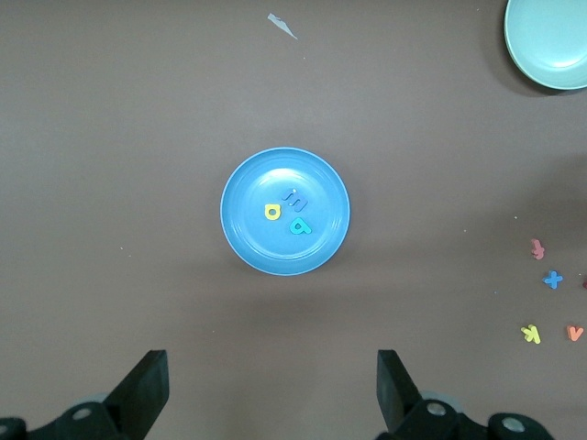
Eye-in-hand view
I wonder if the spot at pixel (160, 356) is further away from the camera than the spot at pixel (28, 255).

No.

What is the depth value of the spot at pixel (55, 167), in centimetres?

55.6

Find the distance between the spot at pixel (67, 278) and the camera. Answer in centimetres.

57.9

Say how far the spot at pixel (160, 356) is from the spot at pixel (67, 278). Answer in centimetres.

54.1

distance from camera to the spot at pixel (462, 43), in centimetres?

53.3

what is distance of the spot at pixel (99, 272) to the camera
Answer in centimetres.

57.7

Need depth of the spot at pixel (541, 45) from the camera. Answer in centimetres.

52.8

